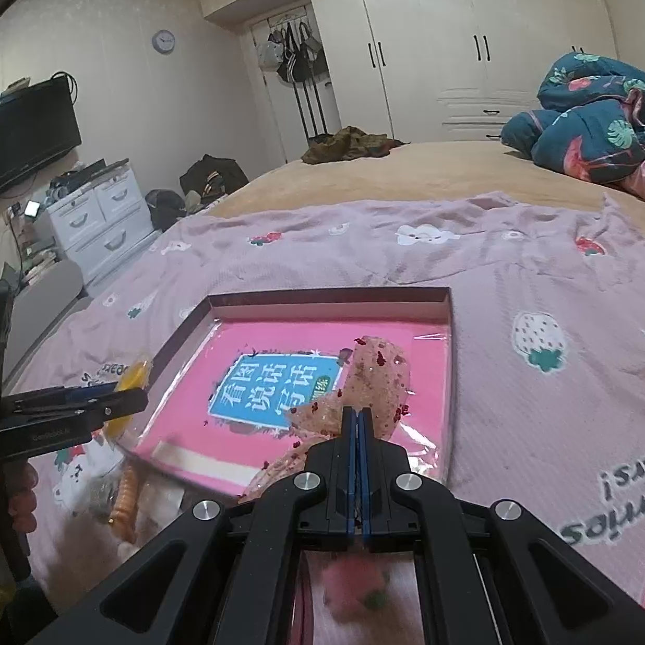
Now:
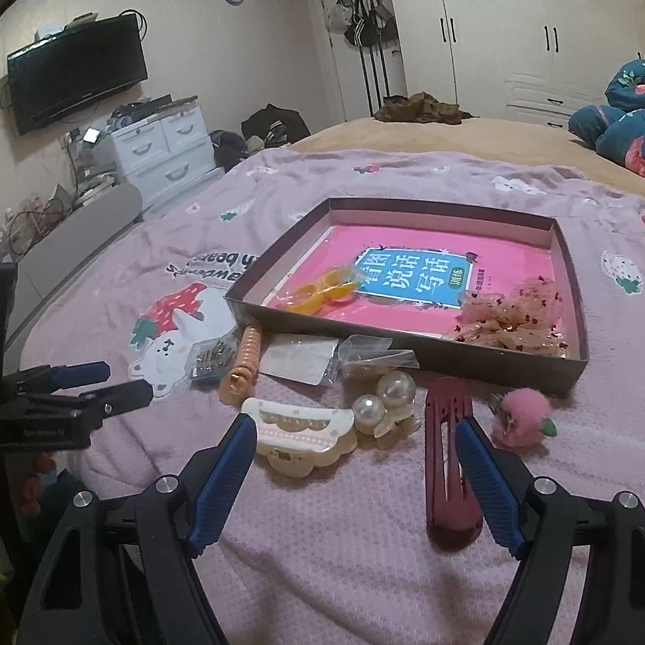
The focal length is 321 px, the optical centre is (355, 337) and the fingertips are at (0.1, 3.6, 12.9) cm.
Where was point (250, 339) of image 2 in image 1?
[126, 480]
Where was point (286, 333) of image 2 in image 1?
[155, 472]
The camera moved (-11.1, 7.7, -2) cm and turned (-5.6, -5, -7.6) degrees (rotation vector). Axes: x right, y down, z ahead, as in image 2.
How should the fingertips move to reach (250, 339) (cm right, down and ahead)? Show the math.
Match in image 1: (126, 480)
Lens distortion: too large to triangulate
Depth by eye ≈ 26.0 cm
Right of the camera ≈ -8.8 cm
Down from the camera ≈ 0.2 cm
Offset = (right, down, depth) - fingertips = (-8.8, 0.2, 26.0) - (0.1, 3.6, 12.9) = (-8.9, -3.4, 13.1) cm
Between the fingers? no
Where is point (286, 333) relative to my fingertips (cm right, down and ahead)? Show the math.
Match in image 1: (155, 472)
Lens distortion: too large to triangulate
Depth by eye ≈ 26.9 cm
Right of the camera = (x - centre x) × depth / focal length = (286 - 355) × 26.9 / 321 = -5.8 cm
Down from the camera = (y - centre y) × depth / focal length = (333 - 337) × 26.9 / 321 = -0.3 cm
Offset = (right, down, depth) - fingertips = (-5.8, -0.3, 26.9) - (0.1, 3.6, 12.9) = (-5.9, -3.9, 14.0) cm
Between the fingers? no
